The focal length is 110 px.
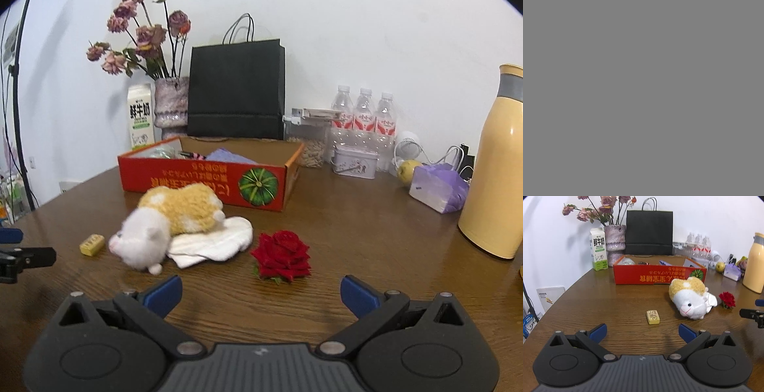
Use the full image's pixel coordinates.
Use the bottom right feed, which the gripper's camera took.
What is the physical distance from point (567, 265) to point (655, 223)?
0.683 meters

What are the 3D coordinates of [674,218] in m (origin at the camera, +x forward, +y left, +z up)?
(0.574, -0.201, 0.502)

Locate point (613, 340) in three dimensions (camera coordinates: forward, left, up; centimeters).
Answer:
(18.0, 5.1, -7.6)

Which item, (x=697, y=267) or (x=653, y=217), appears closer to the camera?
(x=697, y=267)

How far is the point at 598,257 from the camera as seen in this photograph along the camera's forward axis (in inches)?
20.78

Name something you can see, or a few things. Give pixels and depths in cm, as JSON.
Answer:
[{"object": "brown wooden counter", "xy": [616, 301], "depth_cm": 29.1}, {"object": "folded white cloth", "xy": [710, 300], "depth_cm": 26.4}]

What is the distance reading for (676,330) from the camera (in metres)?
0.201

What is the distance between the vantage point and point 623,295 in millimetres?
320

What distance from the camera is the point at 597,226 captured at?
0.582m

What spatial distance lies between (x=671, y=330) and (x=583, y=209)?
0.589 m

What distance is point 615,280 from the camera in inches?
14.71

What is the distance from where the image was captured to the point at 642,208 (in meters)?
0.530

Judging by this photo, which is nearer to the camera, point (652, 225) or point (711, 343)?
point (711, 343)

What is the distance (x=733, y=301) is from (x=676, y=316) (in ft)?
0.607

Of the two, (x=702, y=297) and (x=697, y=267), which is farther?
(x=697, y=267)

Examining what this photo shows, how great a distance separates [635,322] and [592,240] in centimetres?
47.8

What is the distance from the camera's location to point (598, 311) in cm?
25.4

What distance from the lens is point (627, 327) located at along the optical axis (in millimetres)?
210
